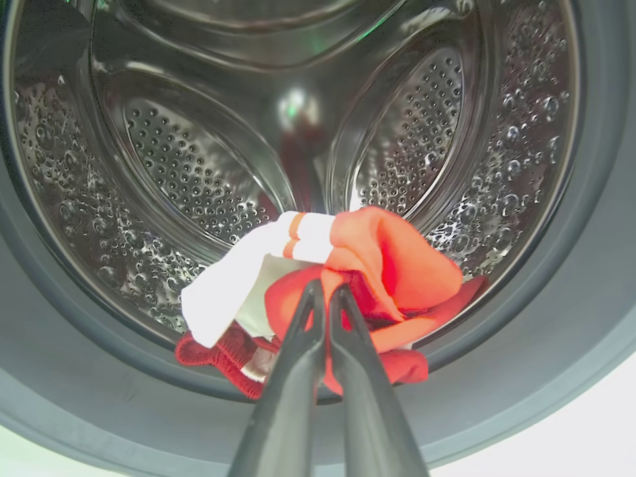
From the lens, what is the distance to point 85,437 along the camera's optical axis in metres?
0.133

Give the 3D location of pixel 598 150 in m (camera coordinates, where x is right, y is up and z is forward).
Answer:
(0.119, 0.038, 0.134)

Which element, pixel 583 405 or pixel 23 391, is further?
pixel 583 405

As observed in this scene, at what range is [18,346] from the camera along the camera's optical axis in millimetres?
126

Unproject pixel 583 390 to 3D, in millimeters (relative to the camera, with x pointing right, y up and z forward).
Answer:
(129, -74, 146)

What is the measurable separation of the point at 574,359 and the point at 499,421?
4.7 cm

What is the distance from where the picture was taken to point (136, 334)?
0.627 ft

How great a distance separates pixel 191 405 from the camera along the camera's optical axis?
172mm

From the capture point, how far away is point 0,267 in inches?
5.20

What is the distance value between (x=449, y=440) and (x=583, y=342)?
81 mm

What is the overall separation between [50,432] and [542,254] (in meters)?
0.243

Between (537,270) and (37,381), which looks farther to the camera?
(537,270)

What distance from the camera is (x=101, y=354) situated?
0.162 metres

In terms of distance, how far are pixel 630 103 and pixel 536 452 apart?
191 millimetres

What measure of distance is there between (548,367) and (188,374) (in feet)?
0.647

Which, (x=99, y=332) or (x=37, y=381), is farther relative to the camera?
(x=99, y=332)

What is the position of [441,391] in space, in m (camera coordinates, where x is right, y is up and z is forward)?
(0.071, -0.088, 0.178)

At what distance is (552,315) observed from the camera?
0.154 metres

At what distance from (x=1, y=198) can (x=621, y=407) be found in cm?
33.2

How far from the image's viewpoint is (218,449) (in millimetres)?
160

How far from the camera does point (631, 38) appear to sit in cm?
11.0
